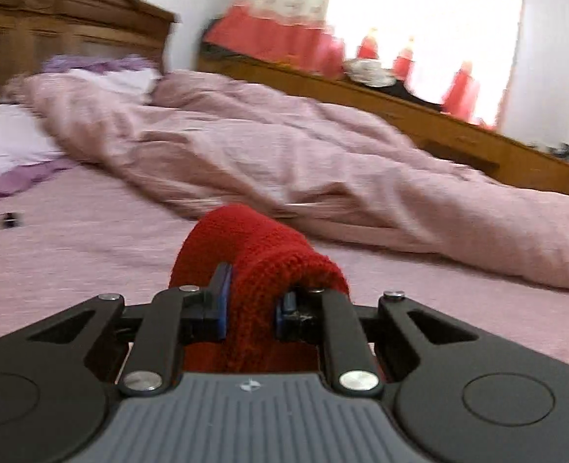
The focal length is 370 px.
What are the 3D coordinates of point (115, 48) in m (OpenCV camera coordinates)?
(-0.751, -0.806, 1.363)

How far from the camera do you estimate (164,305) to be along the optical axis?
0.303 feet

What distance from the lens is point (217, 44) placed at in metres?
2.312

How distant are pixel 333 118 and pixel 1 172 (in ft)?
3.227

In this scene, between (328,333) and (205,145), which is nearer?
(328,333)

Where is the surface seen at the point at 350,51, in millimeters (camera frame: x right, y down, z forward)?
(533, -1351, 2534)

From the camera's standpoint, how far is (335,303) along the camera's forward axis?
0.334ft

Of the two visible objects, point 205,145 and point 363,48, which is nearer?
point 205,145

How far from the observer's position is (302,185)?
0.685 m

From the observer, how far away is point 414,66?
2.452 meters

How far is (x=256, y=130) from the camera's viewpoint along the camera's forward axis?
76.7cm

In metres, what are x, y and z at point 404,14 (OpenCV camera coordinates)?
(0.943, -1.575, 2.293)

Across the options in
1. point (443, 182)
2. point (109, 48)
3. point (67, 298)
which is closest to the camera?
point (67, 298)

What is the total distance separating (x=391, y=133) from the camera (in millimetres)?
1128

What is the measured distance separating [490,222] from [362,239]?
0.942 feet

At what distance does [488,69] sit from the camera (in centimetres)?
228.9

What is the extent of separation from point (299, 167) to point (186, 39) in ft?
6.481

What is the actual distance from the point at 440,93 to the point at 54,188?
8.500ft

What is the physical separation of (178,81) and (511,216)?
39.58 inches

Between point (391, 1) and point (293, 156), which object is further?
point (391, 1)

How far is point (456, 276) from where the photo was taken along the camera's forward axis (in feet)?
2.294

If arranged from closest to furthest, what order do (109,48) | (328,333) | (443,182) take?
(328,333) → (443,182) → (109,48)

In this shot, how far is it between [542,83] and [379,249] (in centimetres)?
268.0
